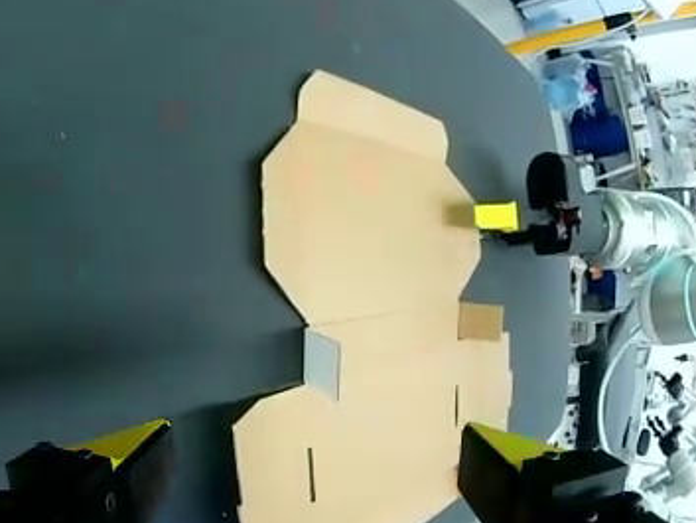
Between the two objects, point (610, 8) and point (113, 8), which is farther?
point (610, 8)

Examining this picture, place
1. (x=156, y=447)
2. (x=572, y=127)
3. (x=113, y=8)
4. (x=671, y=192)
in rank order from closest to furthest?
(x=156, y=447)
(x=113, y=8)
(x=671, y=192)
(x=572, y=127)

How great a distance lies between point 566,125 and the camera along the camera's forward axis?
3792 millimetres

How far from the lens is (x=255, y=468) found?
0.747 ft

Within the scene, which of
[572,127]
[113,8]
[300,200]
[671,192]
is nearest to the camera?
[113,8]

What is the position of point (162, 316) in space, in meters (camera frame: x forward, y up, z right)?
(0.199, -0.028, -0.096)

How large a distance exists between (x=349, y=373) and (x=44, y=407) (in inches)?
7.93

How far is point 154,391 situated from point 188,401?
0.021m

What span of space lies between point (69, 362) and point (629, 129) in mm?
4677

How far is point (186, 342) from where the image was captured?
0.682ft

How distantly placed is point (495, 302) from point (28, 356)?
45.6 centimetres

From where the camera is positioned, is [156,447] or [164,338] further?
[164,338]

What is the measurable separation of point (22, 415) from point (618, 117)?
4754 millimetres

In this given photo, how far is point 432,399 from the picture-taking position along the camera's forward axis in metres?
0.365

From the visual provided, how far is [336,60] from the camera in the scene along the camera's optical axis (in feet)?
0.997

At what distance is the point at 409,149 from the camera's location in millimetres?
358

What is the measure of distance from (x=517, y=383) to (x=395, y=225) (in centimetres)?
33.1

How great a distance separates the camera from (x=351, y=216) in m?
0.300

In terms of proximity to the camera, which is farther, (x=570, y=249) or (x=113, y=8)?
(x=570, y=249)

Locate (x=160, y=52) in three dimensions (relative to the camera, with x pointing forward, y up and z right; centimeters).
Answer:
(20.2, 12.3, -10.6)

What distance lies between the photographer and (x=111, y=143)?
183 millimetres

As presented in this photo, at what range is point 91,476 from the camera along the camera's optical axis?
60 millimetres

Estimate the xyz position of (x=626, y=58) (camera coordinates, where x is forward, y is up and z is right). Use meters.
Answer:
(3.315, 2.173, 2.986)
